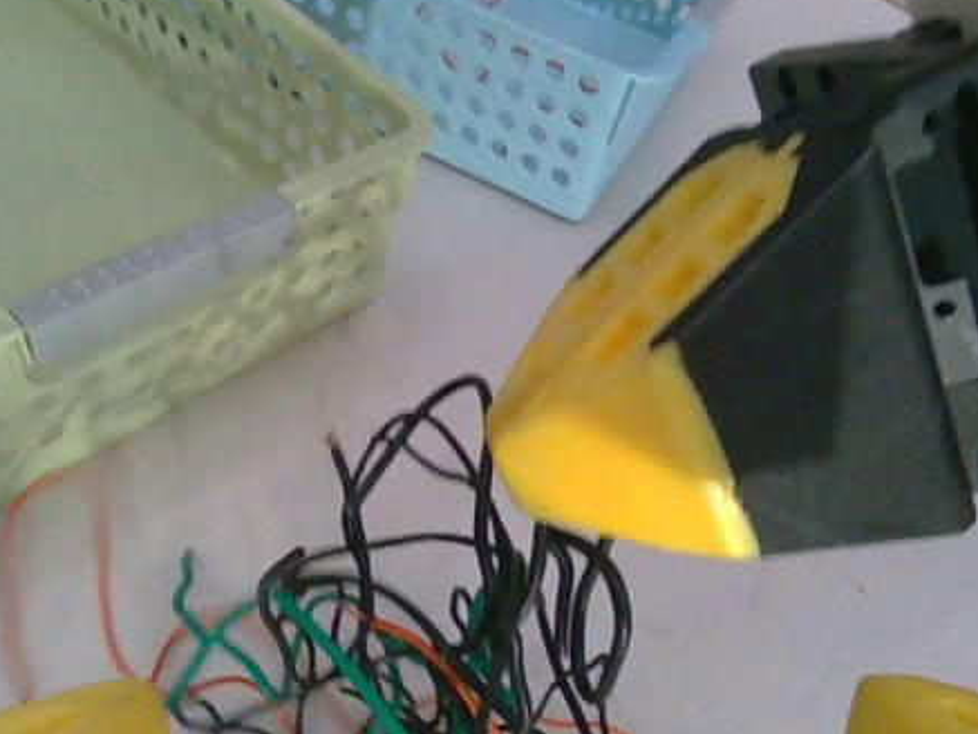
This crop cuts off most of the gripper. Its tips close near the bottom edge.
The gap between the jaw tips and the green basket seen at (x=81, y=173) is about 33cm.
